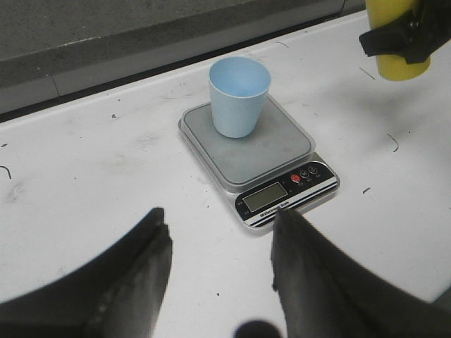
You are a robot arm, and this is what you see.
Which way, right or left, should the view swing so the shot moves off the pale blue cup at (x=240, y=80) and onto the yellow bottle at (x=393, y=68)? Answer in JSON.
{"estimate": "right"}
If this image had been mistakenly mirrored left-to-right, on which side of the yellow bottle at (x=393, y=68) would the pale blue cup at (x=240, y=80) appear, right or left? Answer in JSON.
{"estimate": "right"}
